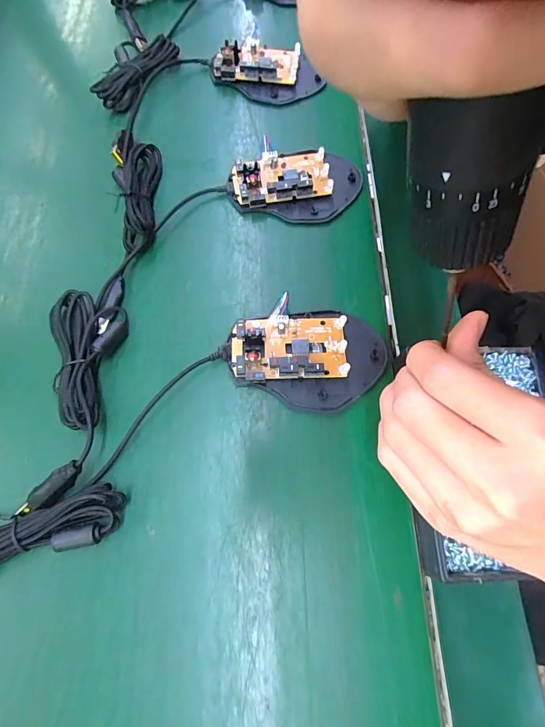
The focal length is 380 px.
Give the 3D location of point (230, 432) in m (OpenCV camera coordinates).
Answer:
(-0.028, 0.047, 0.257)

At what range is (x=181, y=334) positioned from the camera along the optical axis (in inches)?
11.15

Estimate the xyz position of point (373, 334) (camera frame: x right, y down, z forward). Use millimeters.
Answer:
(74, -21, 277)

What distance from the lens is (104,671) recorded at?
0.706ft

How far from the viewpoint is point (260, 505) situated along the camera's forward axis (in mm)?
241

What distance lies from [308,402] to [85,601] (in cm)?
18.2

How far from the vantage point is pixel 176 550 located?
0.766 feet

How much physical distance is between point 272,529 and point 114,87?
15.83 inches

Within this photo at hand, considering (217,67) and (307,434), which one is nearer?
(307,434)

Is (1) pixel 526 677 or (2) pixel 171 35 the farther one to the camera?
(2) pixel 171 35

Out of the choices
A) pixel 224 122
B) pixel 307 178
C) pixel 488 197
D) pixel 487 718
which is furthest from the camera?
pixel 224 122

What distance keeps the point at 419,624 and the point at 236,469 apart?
141mm

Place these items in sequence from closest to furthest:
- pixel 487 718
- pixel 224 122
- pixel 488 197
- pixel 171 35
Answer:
pixel 488 197, pixel 487 718, pixel 224 122, pixel 171 35

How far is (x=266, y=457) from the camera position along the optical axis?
0.250m

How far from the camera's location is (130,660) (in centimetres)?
21.6

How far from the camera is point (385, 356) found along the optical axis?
268 mm

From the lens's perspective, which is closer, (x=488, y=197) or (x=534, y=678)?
(x=488, y=197)

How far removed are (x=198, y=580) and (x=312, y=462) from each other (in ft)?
0.321

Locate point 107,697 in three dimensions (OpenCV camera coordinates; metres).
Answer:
(-0.091, 0.185, 0.210)

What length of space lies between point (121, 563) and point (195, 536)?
47 millimetres

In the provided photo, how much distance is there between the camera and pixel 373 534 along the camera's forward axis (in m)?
0.236

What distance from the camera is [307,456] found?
250 mm

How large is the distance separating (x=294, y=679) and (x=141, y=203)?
1.098 feet
